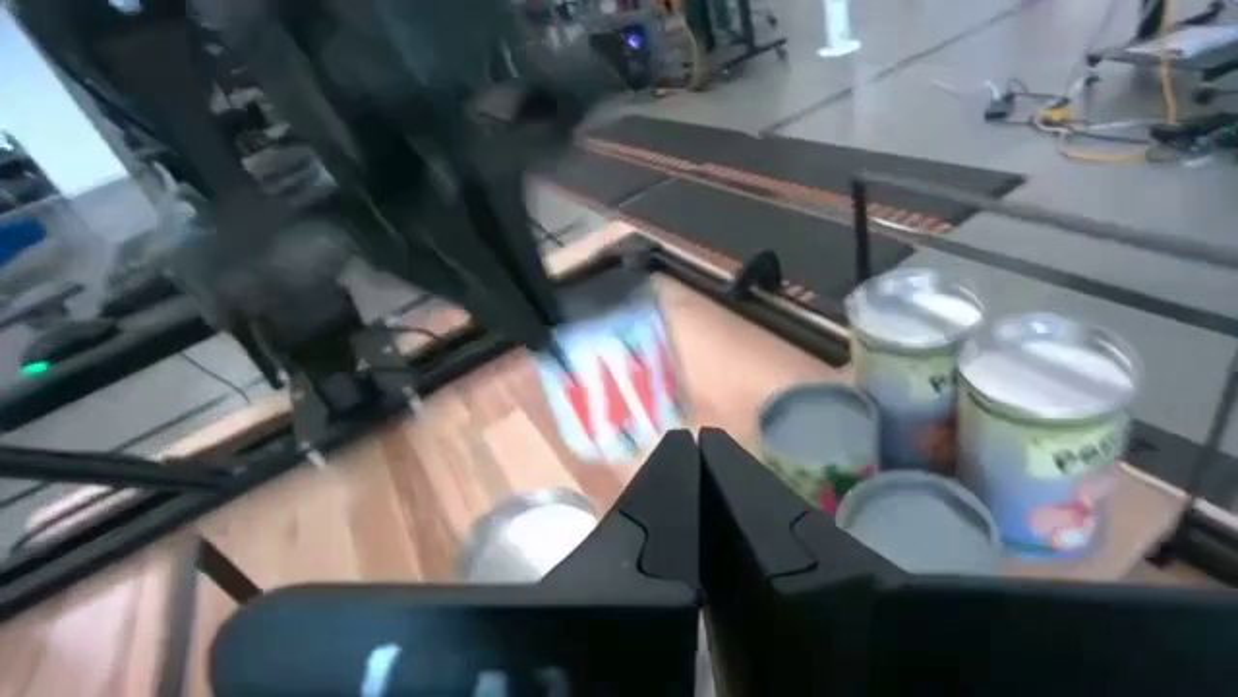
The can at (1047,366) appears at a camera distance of 27 cm.
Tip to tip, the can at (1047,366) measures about 12 cm.
